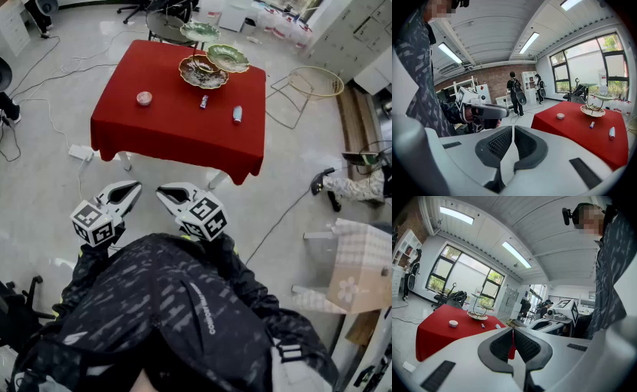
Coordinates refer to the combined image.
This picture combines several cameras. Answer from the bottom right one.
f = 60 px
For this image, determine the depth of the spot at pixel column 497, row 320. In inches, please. ~34.3 inches
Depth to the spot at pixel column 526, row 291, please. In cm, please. ~470.7 centimetres
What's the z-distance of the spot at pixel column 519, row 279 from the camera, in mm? ~4042 millimetres
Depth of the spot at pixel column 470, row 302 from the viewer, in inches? ~87.4 inches
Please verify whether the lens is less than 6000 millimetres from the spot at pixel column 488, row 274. Yes
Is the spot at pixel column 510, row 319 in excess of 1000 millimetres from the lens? Yes
